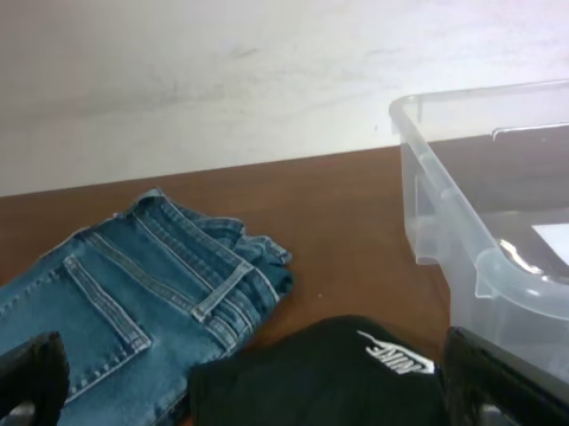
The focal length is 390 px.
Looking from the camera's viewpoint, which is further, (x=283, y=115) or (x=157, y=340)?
(x=283, y=115)

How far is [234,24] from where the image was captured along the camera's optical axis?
53.6 cm

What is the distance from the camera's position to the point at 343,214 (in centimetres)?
47.0

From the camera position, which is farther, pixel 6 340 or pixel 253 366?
pixel 6 340

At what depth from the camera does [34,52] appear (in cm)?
54.7

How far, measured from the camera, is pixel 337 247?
415 millimetres

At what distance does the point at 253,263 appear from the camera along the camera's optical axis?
349 mm

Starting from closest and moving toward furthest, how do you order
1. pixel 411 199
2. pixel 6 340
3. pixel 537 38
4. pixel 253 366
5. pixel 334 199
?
pixel 253 366, pixel 6 340, pixel 411 199, pixel 334 199, pixel 537 38

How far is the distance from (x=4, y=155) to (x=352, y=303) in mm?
637

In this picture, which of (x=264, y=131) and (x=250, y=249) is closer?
(x=250, y=249)

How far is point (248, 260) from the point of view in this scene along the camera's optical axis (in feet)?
1.146

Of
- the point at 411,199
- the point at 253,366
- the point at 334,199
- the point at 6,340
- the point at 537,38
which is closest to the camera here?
the point at 253,366

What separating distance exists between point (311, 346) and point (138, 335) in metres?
0.126

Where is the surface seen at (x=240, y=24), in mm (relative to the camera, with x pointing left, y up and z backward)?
(63, 266, -537)

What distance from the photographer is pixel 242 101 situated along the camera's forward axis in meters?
0.588

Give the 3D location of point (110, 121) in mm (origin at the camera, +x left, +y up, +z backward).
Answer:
(279, 148, -599)

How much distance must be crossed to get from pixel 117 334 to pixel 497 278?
24.7 cm

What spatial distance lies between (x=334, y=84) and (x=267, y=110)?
108 millimetres

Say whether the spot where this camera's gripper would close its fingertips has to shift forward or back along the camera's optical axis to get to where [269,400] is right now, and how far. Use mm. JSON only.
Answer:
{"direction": "forward", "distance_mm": 131}

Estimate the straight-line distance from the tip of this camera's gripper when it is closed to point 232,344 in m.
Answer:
0.201

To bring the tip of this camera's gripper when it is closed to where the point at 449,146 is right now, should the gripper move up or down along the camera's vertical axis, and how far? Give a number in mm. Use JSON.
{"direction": "up", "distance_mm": 101}

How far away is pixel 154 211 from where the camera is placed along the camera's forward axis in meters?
0.415

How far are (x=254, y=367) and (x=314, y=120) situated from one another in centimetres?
43.7

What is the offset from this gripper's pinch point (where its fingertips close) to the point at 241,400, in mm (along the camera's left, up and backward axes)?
(19, -80, -136)

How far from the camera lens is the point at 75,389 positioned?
24.5 cm

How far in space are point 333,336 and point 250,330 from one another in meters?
0.071

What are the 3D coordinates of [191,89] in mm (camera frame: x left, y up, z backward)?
(142, 189, -578)
